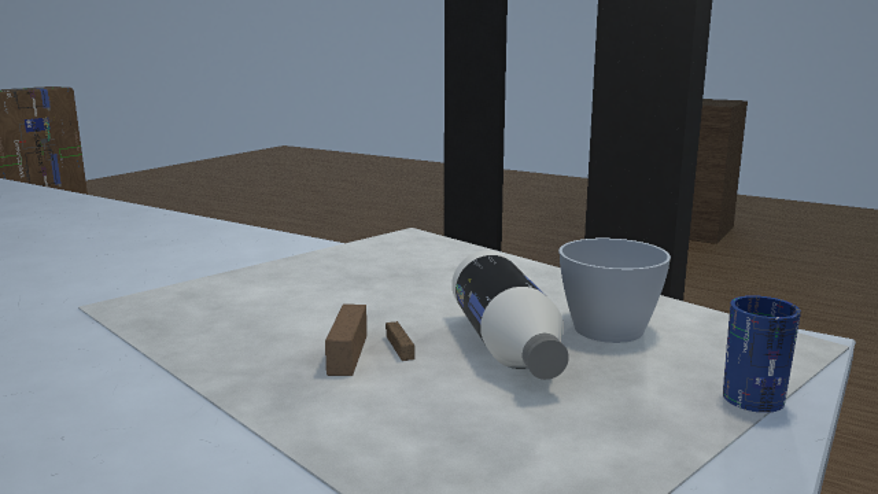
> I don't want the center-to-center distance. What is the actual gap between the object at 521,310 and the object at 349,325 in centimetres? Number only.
8.1
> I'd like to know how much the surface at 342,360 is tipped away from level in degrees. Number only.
90
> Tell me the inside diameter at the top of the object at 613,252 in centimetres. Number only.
8.7
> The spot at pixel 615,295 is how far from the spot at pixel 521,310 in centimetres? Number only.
9.6
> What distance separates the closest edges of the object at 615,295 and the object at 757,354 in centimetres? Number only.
8.0
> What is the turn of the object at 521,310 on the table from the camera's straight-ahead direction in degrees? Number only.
12
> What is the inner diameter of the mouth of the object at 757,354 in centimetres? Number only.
3.9
